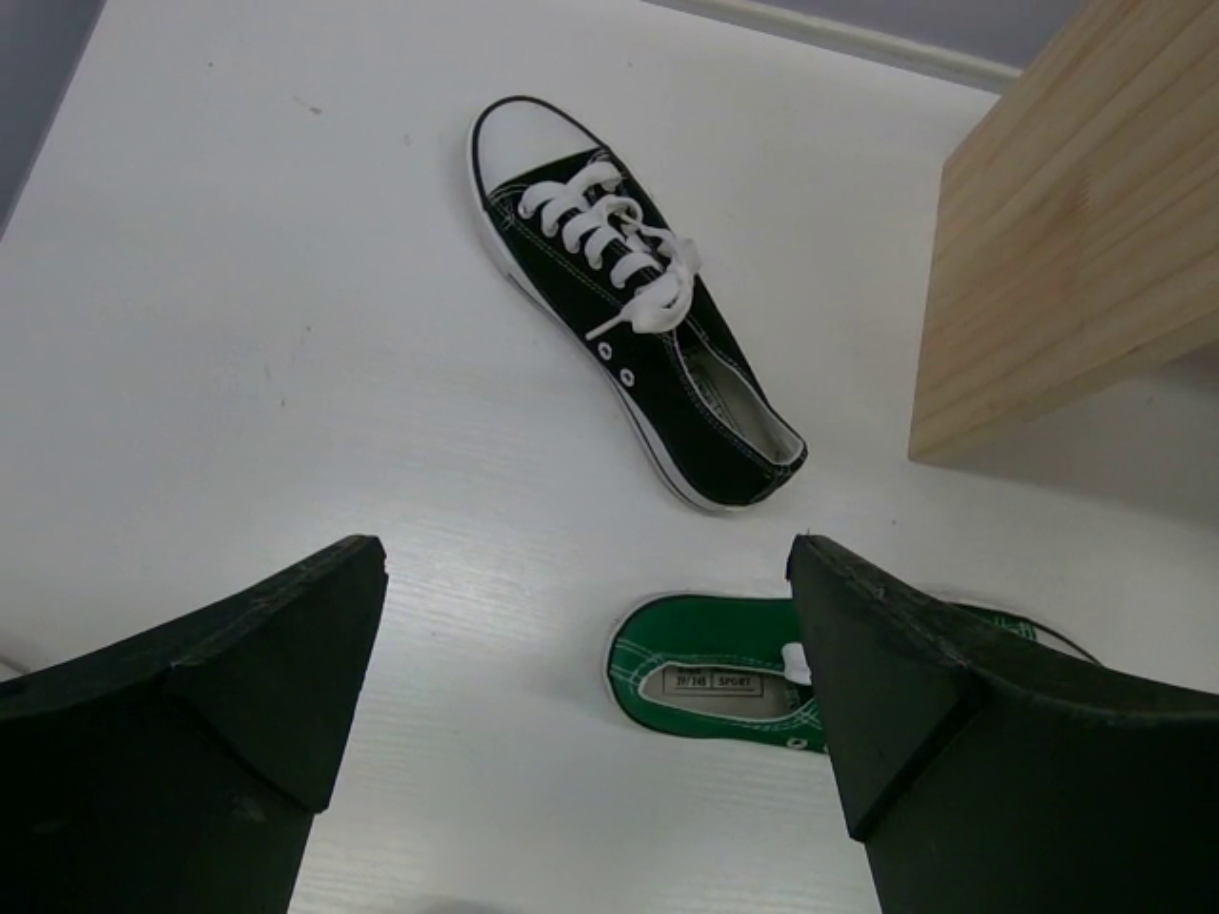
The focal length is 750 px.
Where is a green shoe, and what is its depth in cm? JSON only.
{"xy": [705, 667], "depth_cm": 31.0}
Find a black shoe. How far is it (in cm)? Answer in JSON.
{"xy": [574, 229], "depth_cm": 34.8}
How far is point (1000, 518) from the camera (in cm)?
41.1
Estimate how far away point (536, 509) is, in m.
0.38
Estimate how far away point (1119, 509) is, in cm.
42.1
